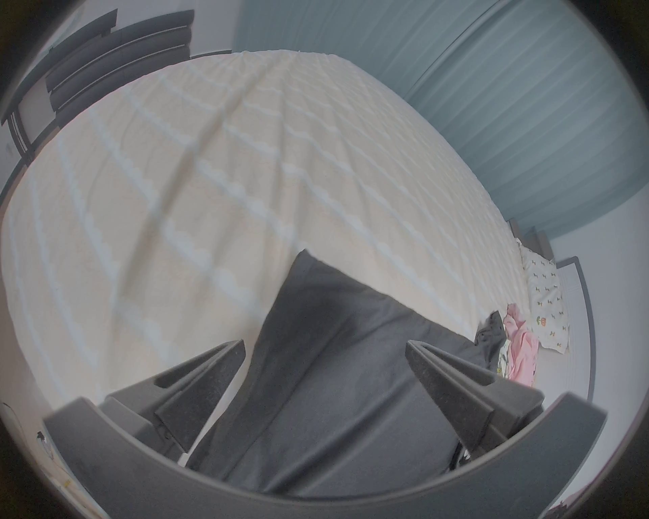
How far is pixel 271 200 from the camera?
7.15 inches

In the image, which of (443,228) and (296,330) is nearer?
(296,330)

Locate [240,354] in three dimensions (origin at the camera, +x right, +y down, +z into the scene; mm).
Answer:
(-46, 53, 85)

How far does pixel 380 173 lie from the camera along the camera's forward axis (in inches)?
11.30

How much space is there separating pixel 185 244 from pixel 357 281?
0.175 m

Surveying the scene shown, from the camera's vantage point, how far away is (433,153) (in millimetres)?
485

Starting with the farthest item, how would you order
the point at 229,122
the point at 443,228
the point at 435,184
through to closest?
the point at 435,184
the point at 443,228
the point at 229,122

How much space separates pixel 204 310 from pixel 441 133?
1496 mm

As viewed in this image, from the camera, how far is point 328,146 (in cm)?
25.3

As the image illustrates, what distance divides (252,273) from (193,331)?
0.072m

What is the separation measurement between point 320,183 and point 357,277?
12.8 centimetres

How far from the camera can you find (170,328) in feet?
0.362

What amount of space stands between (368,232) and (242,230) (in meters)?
0.152

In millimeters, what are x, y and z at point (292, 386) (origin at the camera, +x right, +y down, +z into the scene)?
(-26, 108, 128)

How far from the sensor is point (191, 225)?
5.56 inches

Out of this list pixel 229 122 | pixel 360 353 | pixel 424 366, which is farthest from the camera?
pixel 229 122

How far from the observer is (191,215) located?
144 mm

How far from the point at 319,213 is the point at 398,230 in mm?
130

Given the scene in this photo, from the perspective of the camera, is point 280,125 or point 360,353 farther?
point 280,125

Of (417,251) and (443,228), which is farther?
(443,228)

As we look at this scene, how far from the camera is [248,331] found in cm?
13.7

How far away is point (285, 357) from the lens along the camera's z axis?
13.3cm

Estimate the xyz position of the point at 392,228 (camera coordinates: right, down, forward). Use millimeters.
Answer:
(102, -46, 249)
